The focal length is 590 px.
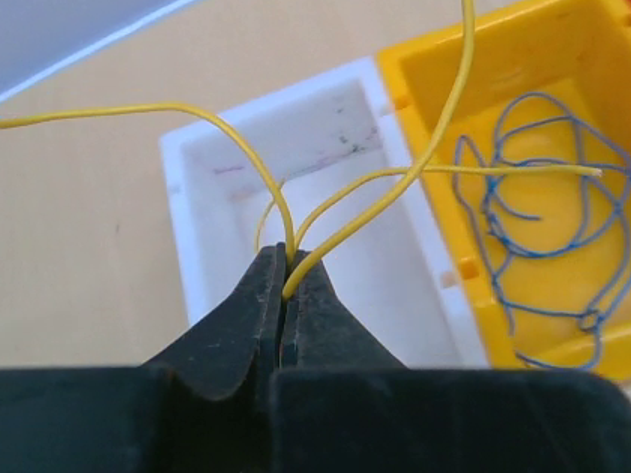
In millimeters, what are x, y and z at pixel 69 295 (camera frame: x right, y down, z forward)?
(-159, 38, 383)

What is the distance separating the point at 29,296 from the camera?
0.391 meters

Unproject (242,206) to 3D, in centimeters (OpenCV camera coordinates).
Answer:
(-4.5, -1.9, 36.6)

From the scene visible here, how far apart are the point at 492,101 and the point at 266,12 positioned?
183mm

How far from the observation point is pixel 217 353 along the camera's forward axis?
0.274 feet

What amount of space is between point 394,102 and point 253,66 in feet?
0.535

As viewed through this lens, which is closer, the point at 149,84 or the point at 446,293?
the point at 446,293

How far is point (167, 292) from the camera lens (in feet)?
1.199

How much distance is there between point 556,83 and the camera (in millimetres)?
339

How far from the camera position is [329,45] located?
1.302ft

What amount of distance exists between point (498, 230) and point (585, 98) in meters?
0.093

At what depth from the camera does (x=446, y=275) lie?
0.244 m

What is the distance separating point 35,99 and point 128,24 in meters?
0.094

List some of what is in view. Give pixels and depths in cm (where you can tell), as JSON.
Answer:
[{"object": "yellow cable", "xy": [72, 111]}, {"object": "white bin", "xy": [187, 221], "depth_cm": 28.8}]

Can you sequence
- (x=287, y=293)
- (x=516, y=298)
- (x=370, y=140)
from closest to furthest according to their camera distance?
1. (x=287, y=293)
2. (x=516, y=298)
3. (x=370, y=140)

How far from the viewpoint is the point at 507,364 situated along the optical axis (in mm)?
248

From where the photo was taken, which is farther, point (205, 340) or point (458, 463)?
point (205, 340)

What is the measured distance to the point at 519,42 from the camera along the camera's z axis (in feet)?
0.967
